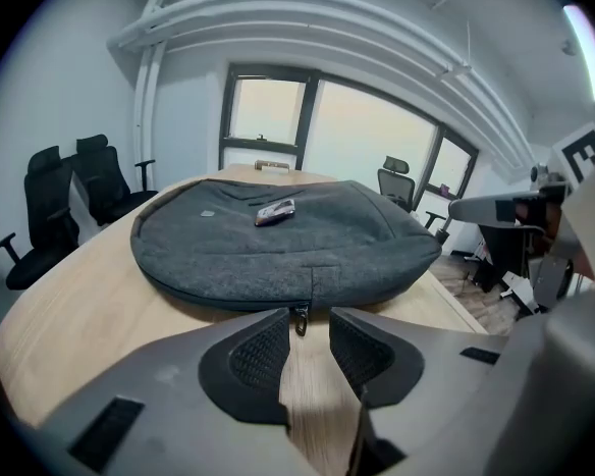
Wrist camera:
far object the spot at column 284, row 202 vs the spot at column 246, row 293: the spot at column 284, row 202
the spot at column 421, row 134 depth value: 1265 millimeters
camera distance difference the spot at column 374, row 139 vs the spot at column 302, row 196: 1084 millimeters
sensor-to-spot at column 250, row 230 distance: 216 millimeters
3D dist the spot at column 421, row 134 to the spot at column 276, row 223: 2155 millimeters
